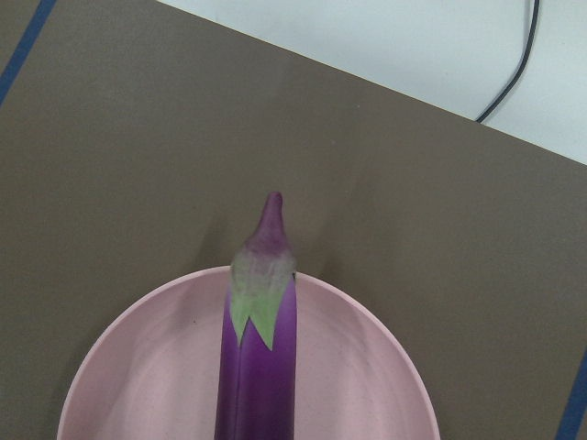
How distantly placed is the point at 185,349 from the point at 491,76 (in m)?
0.328

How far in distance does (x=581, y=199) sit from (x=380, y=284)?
0.130 m

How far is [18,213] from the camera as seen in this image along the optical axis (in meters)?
0.273

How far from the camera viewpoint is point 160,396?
0.810 ft

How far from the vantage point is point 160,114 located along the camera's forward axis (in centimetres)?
27.6

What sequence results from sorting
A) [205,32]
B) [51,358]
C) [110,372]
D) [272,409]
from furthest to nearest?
[205,32] > [51,358] > [110,372] > [272,409]

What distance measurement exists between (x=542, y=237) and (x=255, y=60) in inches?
8.18

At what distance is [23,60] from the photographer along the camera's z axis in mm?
288

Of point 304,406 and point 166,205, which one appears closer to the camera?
point 304,406

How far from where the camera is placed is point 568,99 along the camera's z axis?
1.177 feet

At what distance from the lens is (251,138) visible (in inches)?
10.62

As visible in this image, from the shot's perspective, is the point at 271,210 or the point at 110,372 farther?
the point at 110,372

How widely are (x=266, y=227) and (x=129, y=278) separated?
10.9 cm

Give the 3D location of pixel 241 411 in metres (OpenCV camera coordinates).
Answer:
(-0.024, 0.086, 0.194)

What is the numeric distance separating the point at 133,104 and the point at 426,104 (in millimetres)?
188

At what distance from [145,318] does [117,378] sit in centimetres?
3.9

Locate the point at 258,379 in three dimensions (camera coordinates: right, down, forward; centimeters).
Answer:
(-1.6, 7.2, 19.3)

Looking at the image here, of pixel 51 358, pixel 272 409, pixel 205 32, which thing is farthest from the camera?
pixel 205 32

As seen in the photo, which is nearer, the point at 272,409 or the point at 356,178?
the point at 272,409

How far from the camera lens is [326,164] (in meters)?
0.265

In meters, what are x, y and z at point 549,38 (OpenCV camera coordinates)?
(0.222, -0.158, 0.366)

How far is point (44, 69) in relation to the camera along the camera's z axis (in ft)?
0.936

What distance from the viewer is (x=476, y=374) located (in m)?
0.243
